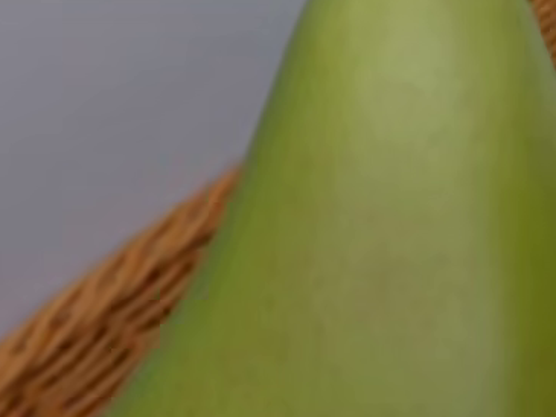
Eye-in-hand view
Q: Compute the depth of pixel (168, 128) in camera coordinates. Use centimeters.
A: Around 30.6 cm.
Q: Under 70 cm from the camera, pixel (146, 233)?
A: Yes.
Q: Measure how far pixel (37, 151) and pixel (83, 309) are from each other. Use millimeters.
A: Around 48 mm.
